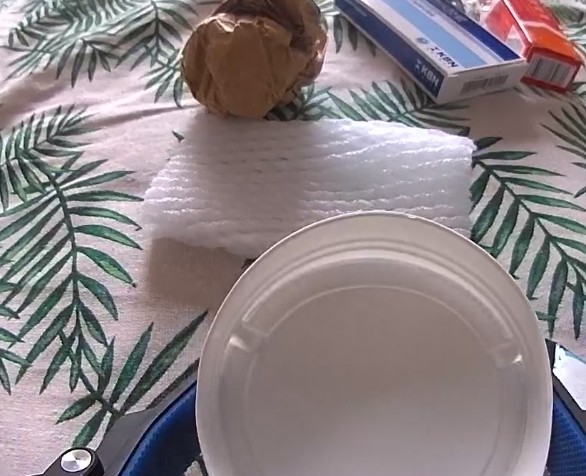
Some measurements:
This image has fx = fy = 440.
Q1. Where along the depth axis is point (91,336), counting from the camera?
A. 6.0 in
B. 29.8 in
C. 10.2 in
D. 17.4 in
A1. A

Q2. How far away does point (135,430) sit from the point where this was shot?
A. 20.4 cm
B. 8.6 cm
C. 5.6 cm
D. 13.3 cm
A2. B

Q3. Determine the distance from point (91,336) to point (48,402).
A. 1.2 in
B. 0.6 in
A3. A

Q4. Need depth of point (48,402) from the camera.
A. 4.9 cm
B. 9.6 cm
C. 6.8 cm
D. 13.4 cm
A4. D

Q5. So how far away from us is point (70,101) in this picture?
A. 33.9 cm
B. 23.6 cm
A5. B

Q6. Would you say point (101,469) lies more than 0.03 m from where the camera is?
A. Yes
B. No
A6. A

